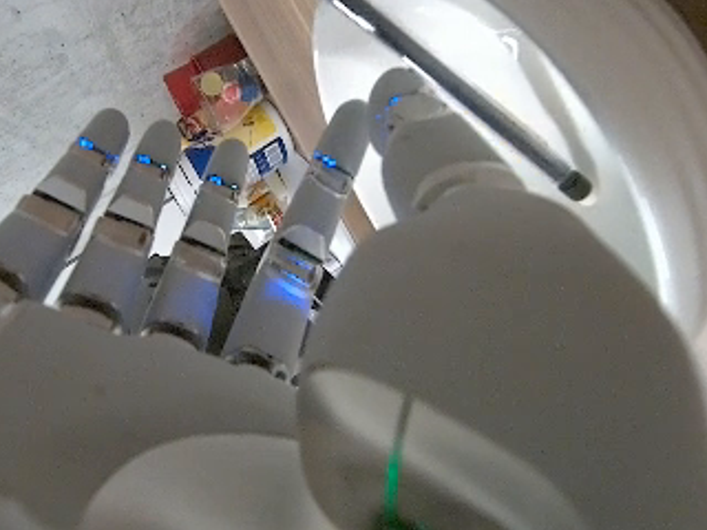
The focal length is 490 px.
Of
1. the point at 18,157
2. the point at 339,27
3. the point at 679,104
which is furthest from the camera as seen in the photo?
the point at 18,157

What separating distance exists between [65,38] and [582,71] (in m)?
0.623

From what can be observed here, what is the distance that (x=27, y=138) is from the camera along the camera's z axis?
2.267 ft

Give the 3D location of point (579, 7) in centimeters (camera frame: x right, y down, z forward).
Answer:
(4.3, -4.7, 10.4)

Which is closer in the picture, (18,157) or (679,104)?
(679,104)

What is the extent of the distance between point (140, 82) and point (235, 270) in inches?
14.73

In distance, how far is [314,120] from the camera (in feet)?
1.386

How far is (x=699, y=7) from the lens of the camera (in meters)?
0.137

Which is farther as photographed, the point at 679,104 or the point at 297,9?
the point at 297,9

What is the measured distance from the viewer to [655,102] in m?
0.104

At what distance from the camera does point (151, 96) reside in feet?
2.857

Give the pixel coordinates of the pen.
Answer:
(409, 43)

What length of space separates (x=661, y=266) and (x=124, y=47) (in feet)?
2.373

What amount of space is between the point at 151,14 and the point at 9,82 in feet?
0.669

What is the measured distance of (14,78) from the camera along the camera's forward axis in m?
0.531

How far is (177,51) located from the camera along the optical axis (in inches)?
30.47

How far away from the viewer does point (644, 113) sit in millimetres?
102

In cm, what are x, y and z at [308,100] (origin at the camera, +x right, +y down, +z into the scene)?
(-4.0, -13.1, 41.0)
